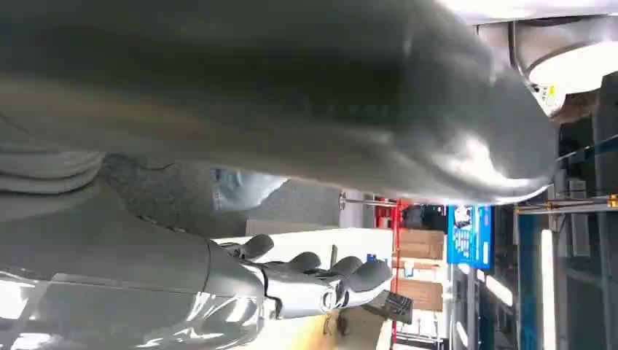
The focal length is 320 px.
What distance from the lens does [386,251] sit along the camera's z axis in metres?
1.416

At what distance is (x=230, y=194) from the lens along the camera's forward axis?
0.769m
